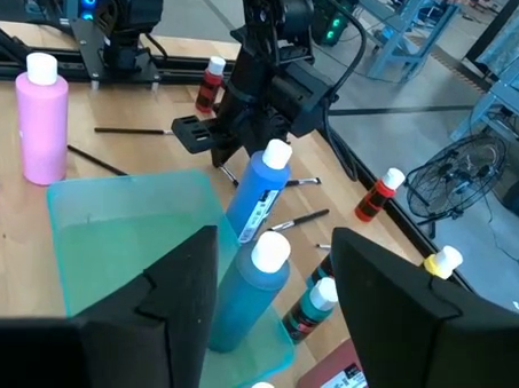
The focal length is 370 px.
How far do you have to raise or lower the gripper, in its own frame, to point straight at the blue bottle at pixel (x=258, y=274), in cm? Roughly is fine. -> The up/down offset of the blue bottle at pixel (x=258, y=274) from the tool axis, in the end effector's frame, is 12 centimetres down.
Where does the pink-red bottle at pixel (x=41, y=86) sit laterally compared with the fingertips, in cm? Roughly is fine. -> It's 22 centimetres left.
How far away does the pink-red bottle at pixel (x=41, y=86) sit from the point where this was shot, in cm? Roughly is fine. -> 38 centimetres, roughly.
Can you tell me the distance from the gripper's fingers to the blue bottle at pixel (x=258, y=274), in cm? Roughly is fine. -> The fingertips are 20 centimetres from the blue bottle at pixel (x=258, y=274).
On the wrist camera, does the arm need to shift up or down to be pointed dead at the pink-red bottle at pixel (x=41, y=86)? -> The answer is up.
